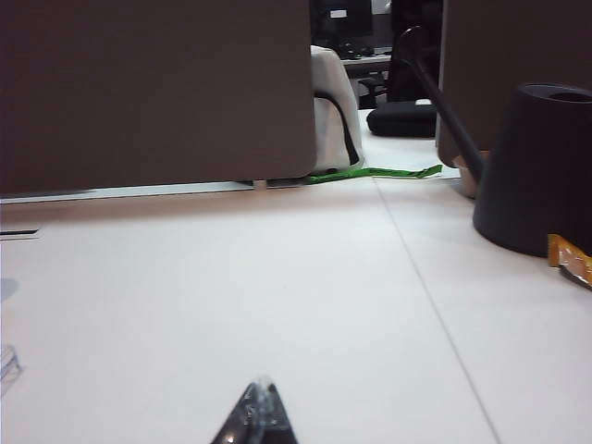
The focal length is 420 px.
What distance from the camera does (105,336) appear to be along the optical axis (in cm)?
39.0

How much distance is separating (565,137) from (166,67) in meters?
0.532

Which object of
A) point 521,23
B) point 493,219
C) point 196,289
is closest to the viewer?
point 196,289

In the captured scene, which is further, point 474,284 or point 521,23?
point 521,23

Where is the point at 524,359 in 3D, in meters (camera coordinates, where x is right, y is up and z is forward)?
(0.175, -0.109, 0.331)

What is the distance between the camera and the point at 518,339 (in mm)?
352

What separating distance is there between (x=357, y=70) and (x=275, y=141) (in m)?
3.030

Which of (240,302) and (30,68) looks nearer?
(240,302)

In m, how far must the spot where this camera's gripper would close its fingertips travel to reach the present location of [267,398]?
0.235

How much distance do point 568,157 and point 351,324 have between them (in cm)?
28.0

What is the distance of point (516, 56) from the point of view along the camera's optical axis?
623mm

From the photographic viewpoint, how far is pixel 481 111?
66.3 centimetres

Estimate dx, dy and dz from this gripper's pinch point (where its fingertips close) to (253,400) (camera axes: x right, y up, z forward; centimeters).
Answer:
(-2.6, -9.5, 21.5)

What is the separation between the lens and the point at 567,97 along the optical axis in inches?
17.97

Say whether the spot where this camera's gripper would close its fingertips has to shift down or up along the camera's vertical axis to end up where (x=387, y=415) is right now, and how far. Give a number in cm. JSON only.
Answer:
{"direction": "down", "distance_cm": 9.7}

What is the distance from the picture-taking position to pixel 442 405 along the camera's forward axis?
0.972 feet

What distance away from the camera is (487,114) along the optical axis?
2.175ft

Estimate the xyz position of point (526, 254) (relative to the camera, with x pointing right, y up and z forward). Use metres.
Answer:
(0.254, -0.038, 0.476)

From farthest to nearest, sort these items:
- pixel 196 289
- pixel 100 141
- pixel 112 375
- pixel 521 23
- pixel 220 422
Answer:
pixel 100 141, pixel 521 23, pixel 196 289, pixel 112 375, pixel 220 422

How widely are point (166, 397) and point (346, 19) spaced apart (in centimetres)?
368.6

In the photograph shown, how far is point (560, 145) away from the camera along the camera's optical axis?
431 mm

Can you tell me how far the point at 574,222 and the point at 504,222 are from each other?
6.9 cm

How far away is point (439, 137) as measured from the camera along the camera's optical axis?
2.264ft

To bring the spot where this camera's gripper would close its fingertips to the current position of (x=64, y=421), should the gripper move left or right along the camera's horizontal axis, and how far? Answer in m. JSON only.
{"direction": "left", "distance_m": 0.161}

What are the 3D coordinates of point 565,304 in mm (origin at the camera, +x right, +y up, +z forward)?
(244, -78, 390)

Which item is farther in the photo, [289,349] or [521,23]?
[521,23]

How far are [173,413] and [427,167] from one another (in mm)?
623
